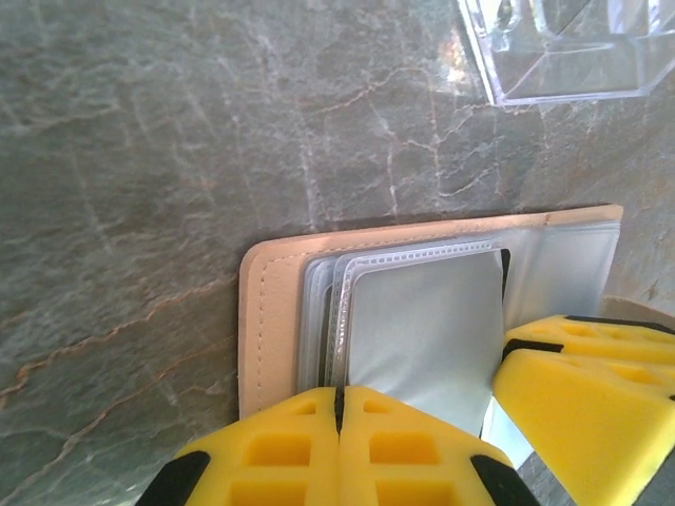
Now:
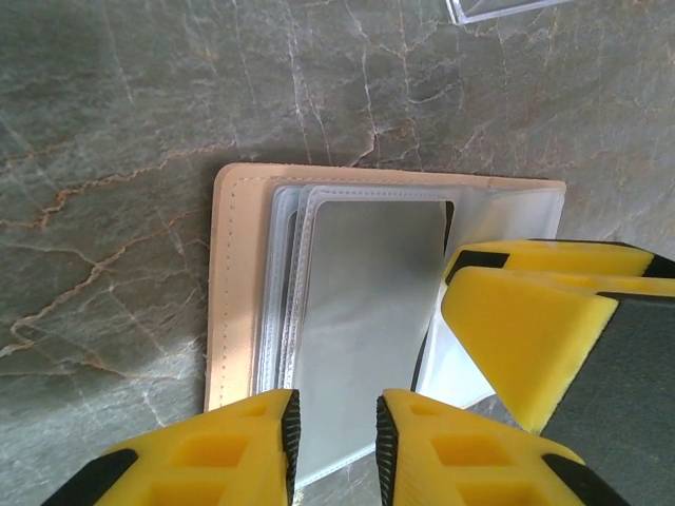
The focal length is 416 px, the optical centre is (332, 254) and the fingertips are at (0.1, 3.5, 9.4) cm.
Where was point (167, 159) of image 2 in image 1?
[155, 308]
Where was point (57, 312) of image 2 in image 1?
[20, 499]
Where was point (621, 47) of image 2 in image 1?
[668, 102]
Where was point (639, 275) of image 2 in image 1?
out of view
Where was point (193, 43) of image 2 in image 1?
[185, 174]
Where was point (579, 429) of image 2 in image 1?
out of view
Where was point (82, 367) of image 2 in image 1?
out of view
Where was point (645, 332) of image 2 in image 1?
out of view
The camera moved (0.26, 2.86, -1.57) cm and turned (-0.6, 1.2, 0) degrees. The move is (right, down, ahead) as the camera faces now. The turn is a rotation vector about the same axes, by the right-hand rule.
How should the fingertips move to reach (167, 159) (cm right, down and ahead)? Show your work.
In image 1: (155, 308)
Lens distortion: small
With the camera's turn undone = (155, 308) rotated by (0.6, -1.2, 0) degrees = (145, 304)
Shift in y = 304 − 159 = 145 px
Pixels from centre = 304 − 254 = 50 px
Depth = (focal length × move down − pixels from centre × move ahead) / shift = (416 × 2.86 − 50 × (-1.57)) / 145 = (1189.76 − (-78.5)) / 145 = 1268.26 / 145 = 8.7 cm
Right of the camera = (x − centre x) × depth / focal length = (167 − 332) × 8.7 / 416 = -3.5 cm
Down from the camera = (y − centre y) × depth / focal length = (159 − 254) × 8.7 / 416 = -2.0 cm
From the fingertips = (right, down, depth) − fingertips = (-3.5, -2.0, 8.7) − (0.1, 3.5, 9.4) = (-3.6, -5.5, -0.7) cm
Would the fingertips close on that exact spot? no
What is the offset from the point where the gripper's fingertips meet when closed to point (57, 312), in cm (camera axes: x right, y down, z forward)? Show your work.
In image 1: (20, 499)
Lens distortion: small
With the camera's turn undone = (20, 499) rotated by (0.6, -1.2, 0) degrees = (8, 497)
Shift in y = 497 − 312 = 185 px
Pixels from centre = 497 − 254 = 243 px
Depth = (focal length × move down − pixels from centre × move ahead) / shift = (416 × 2.86 − 243 × (-1.57)) / 185 = (1189.76 − (-381.51)) / 185 = 1571.27 / 185 = 8.5 cm
Right of the camera = (x − centre x) × depth / focal length = (57 − 332) × 8.5 / 416 = -5.6 cm
Down from the camera = (y − centre y) × depth / focal length = (312 − 254) × 8.5 / 416 = 1.2 cm
From the fingertips = (right, down, depth) − fingertips = (-5.6, 1.2, 8.5) − (0.1, 3.5, 9.4) = (-5.7, -2.3, -0.9) cm
Would the fingertips close on that exact spot? no
